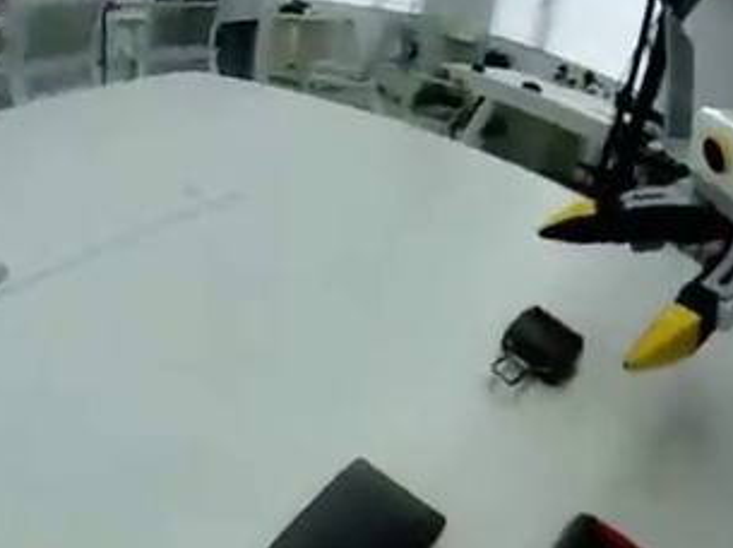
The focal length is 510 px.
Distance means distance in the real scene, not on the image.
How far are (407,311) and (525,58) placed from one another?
13.866 feet

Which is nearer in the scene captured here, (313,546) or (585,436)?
(313,546)

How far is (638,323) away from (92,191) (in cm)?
52.8

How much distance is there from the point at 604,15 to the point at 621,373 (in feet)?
13.60

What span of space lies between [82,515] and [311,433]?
0.12 metres

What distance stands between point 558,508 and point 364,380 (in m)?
0.13

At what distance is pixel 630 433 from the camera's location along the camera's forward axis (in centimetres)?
30.2

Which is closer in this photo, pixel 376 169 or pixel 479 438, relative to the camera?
pixel 479 438

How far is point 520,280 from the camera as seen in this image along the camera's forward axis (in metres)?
0.45

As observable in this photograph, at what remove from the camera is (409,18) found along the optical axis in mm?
4083

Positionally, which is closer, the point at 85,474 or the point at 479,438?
the point at 85,474

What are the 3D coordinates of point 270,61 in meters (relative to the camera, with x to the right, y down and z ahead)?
(-0.647, -1.611, 3.558)

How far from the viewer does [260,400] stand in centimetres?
25.9

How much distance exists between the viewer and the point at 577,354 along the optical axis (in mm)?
336

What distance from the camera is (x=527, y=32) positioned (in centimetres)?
381.8

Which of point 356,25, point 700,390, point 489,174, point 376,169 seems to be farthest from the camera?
point 356,25

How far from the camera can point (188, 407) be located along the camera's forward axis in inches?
9.53

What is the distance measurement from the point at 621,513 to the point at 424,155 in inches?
22.44

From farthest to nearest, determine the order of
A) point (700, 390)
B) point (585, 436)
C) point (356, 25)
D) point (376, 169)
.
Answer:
point (356, 25), point (376, 169), point (700, 390), point (585, 436)

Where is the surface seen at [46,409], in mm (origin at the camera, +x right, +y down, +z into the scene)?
(-161, 65, 216)

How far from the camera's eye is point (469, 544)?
8.22 inches

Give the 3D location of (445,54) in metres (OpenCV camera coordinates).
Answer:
(0.683, -1.772, 3.830)

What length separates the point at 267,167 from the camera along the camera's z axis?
0.56 m
